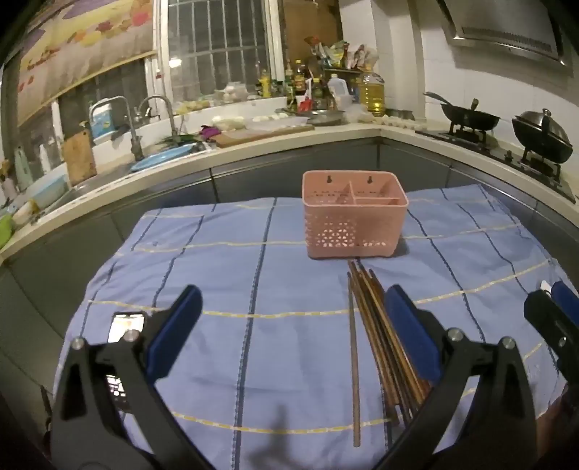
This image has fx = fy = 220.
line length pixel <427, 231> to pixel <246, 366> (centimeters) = 42.0
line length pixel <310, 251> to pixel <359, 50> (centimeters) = 137.4
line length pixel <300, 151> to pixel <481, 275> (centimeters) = 69.7
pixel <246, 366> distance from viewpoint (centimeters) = 22.6
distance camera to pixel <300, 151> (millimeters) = 792
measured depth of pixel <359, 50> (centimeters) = 101.7
